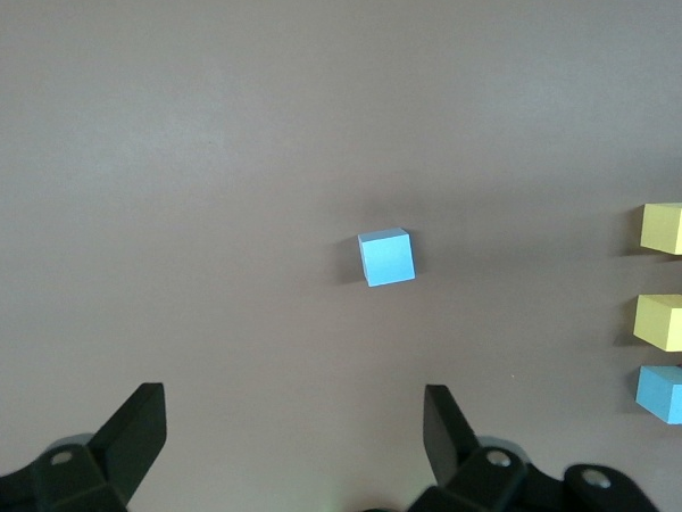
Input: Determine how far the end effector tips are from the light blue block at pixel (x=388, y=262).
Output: The gap is 41.1 cm.
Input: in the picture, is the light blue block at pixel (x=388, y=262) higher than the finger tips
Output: Yes.
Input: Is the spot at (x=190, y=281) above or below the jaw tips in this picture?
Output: In the picture, the spot at (x=190, y=281) is above the jaw tips.
